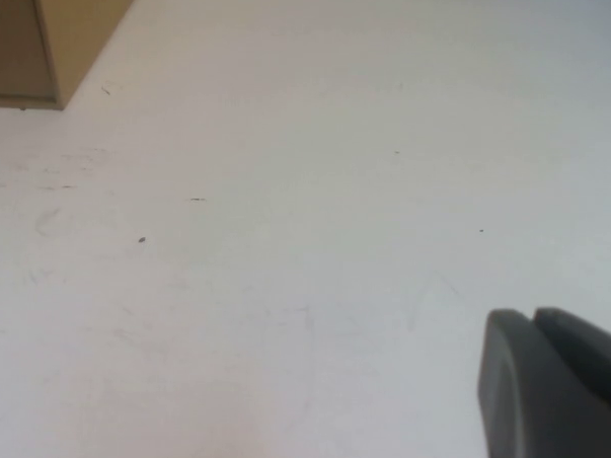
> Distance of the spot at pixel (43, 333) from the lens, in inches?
11.2 inches.
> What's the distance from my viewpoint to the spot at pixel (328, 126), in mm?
449 millimeters.
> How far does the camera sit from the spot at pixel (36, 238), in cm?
33.6 centimeters.
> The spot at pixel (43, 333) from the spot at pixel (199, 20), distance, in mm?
398 millimeters.
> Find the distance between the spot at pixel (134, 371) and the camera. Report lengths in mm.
271 millimeters.
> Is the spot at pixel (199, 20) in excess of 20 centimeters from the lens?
Yes.
